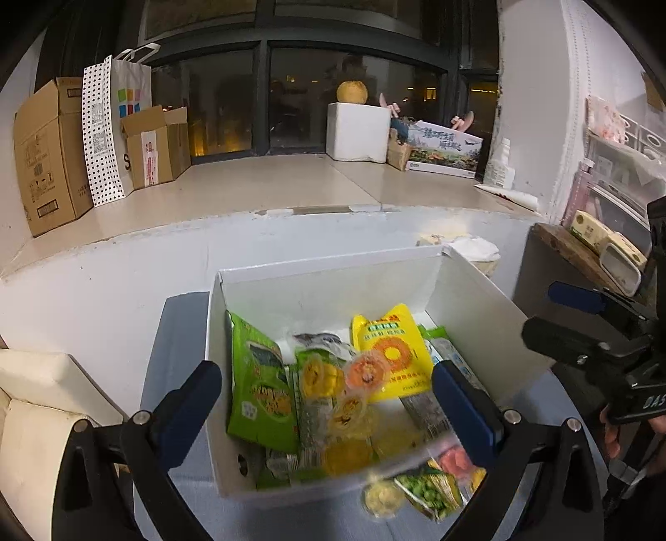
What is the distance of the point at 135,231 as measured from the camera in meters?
0.30

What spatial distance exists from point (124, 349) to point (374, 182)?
65.9 cm

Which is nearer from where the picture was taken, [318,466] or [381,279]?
[318,466]

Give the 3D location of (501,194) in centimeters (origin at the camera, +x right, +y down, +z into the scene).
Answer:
(49.6, -26.9, 57.9)

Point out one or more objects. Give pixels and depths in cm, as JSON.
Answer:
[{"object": "green packet", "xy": [258, 387], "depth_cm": 20.5}, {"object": "yellow pouch", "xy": [391, 350], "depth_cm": 28.1}, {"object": "small round cup", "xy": [381, 495], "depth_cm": 16.5}, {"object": "pea packet", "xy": [429, 493], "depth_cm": 15.4}, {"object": "grey desk", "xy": [175, 333], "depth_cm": 32.1}, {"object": "windowsill", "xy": [250, 196], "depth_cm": 40.5}]

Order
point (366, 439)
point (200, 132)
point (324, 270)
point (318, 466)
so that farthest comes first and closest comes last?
point (200, 132)
point (324, 270)
point (366, 439)
point (318, 466)

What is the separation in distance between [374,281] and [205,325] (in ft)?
0.80

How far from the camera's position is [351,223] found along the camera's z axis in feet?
1.29

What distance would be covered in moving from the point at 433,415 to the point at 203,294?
379mm

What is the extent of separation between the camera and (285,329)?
0.31 metres

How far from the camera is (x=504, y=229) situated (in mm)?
488

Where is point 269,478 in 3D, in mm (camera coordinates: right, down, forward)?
(-50, 163, 171)

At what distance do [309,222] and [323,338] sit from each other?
0.18 meters

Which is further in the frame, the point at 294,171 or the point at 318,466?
the point at 294,171

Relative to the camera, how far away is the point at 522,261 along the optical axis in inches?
22.99

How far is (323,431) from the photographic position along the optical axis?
0.671 feet

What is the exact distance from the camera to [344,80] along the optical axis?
2.194 feet

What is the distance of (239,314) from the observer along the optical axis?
0.904 ft
